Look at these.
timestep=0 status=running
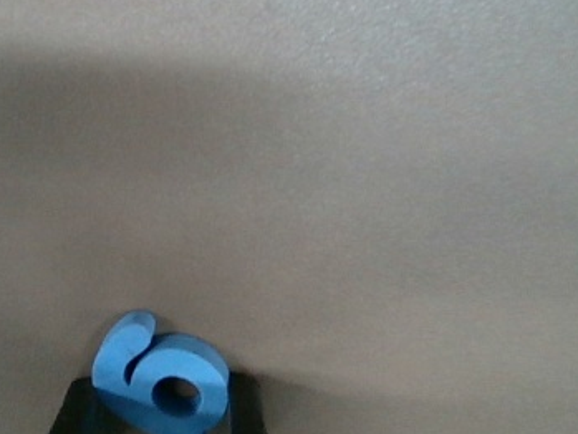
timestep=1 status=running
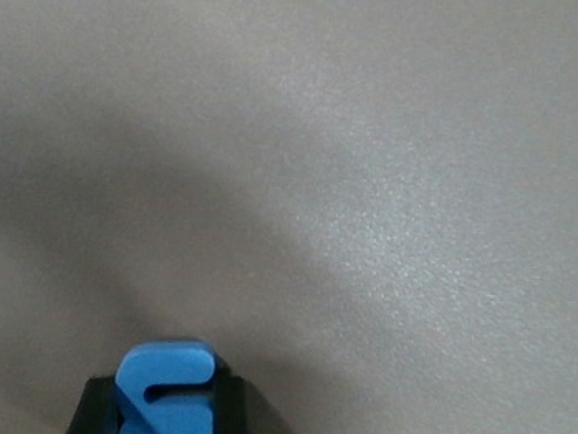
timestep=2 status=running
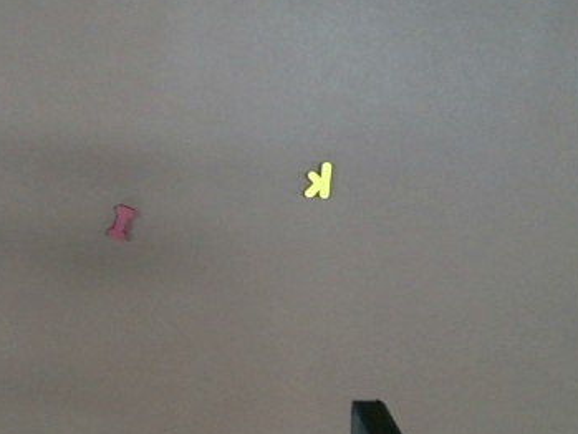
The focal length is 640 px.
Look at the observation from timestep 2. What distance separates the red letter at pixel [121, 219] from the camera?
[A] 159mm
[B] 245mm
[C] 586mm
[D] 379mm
C

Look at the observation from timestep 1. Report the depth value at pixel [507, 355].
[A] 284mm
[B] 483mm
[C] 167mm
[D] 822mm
C

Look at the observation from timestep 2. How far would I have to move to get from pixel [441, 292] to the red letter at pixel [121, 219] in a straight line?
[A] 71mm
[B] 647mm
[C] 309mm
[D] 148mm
C

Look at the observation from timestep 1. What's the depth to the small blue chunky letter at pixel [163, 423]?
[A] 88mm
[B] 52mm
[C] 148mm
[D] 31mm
C

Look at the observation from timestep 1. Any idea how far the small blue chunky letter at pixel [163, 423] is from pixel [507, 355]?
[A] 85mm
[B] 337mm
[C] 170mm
A

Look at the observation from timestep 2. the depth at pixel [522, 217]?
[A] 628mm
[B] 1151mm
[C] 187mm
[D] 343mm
A

